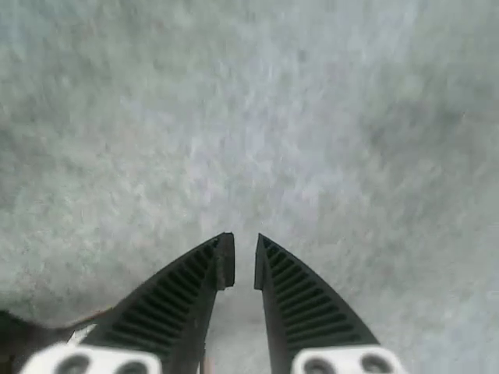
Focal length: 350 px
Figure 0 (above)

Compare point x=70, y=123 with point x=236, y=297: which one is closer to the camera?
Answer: Point x=70, y=123.
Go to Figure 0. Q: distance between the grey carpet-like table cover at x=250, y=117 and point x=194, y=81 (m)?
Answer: 0.040 meters.
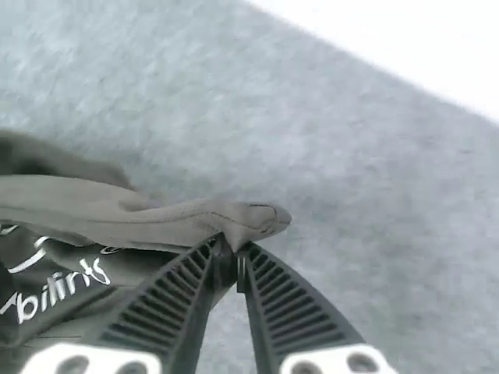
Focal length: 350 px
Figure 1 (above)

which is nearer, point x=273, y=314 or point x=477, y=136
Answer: Point x=273, y=314.
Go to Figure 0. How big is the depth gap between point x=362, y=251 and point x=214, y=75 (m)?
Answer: 0.043 meters.
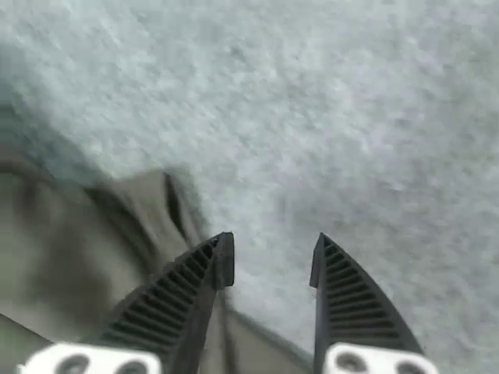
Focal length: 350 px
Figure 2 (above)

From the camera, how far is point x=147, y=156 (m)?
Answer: 0.158 meters.
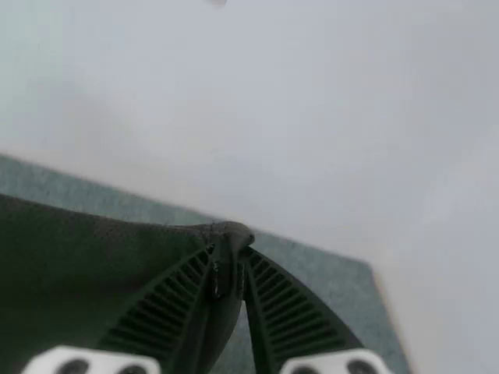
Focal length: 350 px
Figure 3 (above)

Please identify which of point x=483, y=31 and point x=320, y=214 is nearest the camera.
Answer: Point x=483, y=31.
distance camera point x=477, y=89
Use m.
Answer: 0.492 meters.
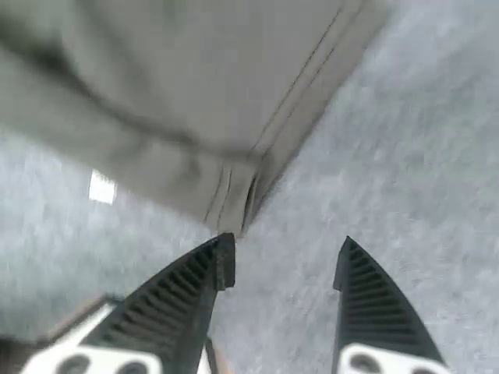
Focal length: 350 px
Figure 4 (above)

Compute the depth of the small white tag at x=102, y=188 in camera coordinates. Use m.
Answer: 0.196 meters.
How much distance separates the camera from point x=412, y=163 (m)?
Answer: 0.195 meters.
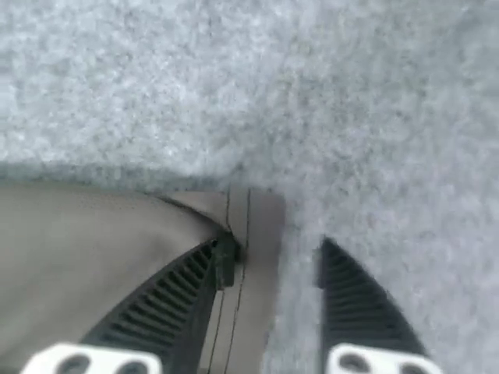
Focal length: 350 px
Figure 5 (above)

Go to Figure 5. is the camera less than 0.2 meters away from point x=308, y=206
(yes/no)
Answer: Yes.
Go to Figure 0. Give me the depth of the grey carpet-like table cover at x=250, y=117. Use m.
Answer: 0.222 meters.
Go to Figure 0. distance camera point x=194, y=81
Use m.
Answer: 0.214 meters.
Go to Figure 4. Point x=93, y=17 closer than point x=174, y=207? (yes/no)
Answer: Yes.
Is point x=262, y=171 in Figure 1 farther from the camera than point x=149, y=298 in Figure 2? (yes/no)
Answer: Yes.
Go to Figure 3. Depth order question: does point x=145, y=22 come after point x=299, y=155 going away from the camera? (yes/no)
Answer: No.
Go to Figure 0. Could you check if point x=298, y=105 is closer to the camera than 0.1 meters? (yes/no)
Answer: No.
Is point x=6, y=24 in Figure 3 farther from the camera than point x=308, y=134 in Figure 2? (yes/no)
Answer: Yes.
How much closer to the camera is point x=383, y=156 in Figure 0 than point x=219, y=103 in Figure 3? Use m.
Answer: 0.265 meters.
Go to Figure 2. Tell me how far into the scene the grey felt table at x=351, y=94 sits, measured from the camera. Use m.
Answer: 0.156 meters.
